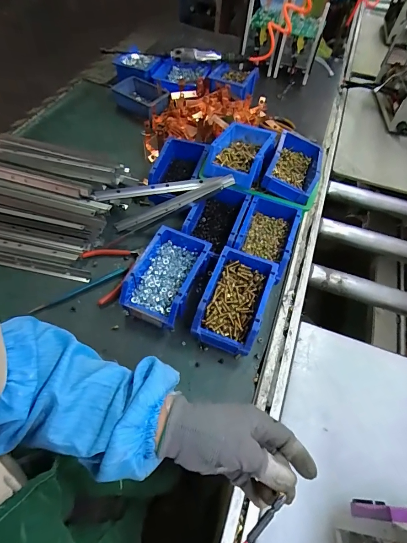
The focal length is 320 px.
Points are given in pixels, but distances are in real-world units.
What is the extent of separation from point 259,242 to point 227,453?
1.363 feet

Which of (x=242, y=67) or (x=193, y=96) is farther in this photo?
(x=242, y=67)

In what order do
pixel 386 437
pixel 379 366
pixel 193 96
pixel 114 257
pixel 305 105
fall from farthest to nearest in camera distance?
pixel 305 105 > pixel 193 96 > pixel 114 257 > pixel 379 366 > pixel 386 437

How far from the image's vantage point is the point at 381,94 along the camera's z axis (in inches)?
40.05

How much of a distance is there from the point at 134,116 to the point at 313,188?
58.8cm

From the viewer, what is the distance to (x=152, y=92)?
94.4 centimetres

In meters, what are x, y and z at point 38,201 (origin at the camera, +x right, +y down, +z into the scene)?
(-0.332, -0.140, 0.635)

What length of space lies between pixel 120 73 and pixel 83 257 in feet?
2.31

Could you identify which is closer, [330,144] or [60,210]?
[60,210]

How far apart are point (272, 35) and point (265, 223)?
69.6cm

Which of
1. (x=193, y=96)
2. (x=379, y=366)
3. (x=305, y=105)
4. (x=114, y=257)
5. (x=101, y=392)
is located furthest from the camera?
(x=305, y=105)

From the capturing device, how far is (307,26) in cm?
101.3

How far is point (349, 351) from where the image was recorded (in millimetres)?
551

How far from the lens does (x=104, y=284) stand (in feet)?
1.92

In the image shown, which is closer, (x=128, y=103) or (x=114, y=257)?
(x=114, y=257)

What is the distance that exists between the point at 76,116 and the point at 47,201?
1.277 ft

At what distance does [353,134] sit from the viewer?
96.9 centimetres

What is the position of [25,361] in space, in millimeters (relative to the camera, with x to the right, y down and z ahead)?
(-162, 83, 289)

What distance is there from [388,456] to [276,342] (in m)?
0.23

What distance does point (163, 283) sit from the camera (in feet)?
1.82

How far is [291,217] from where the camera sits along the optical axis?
25.47 inches

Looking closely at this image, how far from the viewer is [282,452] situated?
31.7cm

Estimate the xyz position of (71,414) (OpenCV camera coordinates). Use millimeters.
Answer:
(-121, 131, 290)
